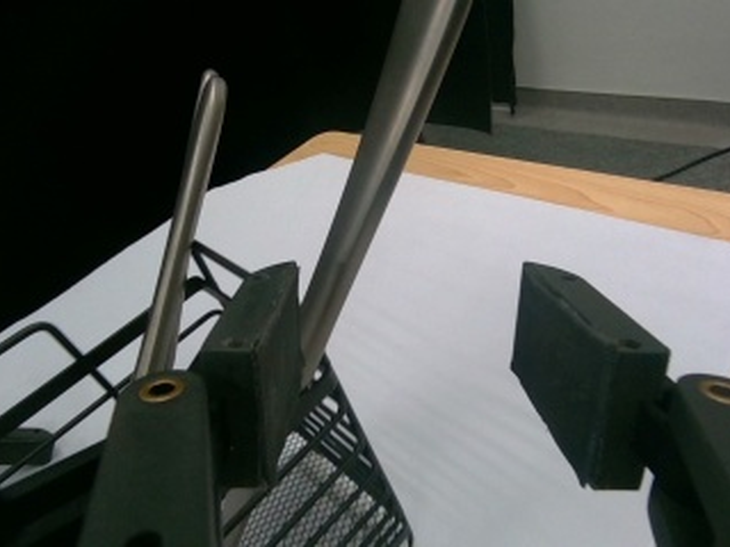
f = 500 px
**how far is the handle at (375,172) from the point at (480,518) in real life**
7.1 in

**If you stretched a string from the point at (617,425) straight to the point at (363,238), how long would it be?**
2.4 in

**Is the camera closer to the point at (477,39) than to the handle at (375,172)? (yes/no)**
no

